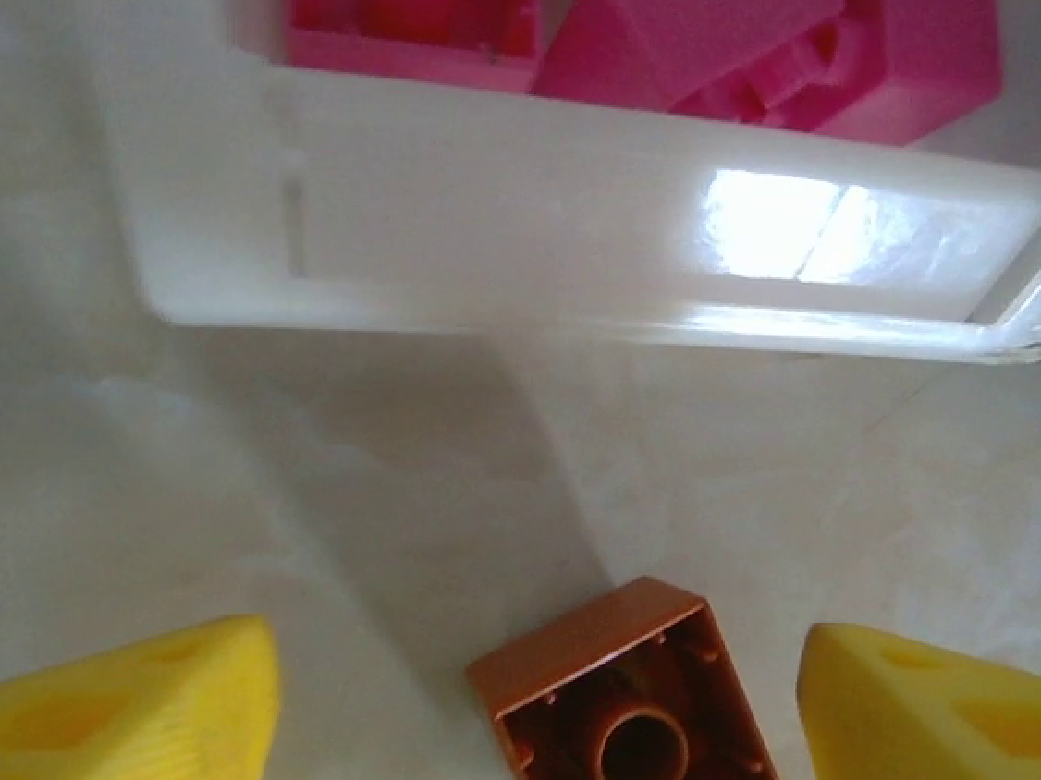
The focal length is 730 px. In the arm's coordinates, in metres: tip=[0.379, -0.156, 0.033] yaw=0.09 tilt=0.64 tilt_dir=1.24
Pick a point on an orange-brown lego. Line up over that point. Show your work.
Orange-brown lego: at (629, 729)
Where the gripper would land: (538, 657)
Gap right in the picture ≈ 0.013 m
Gap up in the picture ≈ -0.011 m
Picture right, in the arm's axes = (cos(yaw), sin(yaw)) = (cos(0.09), sin(0.09)) = (0.996, 0.090)
Picture up, in the arm's axes = (-sin(yaw), cos(yaw)) = (-0.090, 0.996)
Move = gap right × picture right + gap up × picture up = 0.013 × (0.996, 0.090) + (-0.011) × (-0.090, 0.996) = (0.014, -0.010) m
Goal = tip + move = (0.379, -0.156) + (0.014, -0.010) = (0.393, -0.166) m
Distance to move = √(0.014² + (-0.010)²) = 0.017 m
Already lined up (within 0.02 m)? 0.017 < 0.02, so yes
